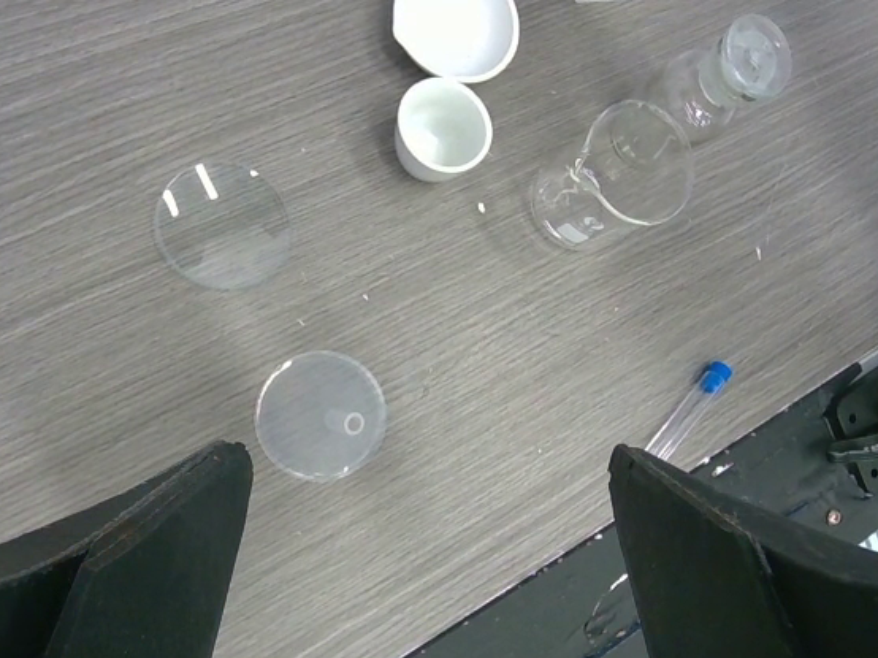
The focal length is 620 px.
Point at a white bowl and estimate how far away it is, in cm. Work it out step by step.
Location: (465, 40)
Opposite edges: (398, 41), (517, 41)
Size in the image = 517 - 398 = 119 px
True size ~ 6.2 cm
Distance from the camera = focal length * true size / size in the image = 620 * 6.2 / 119 = 32.3 cm
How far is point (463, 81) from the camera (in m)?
0.308
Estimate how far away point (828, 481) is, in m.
0.401
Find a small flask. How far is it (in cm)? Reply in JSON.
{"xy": [704, 86], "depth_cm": 29.4}
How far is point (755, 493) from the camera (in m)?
0.385
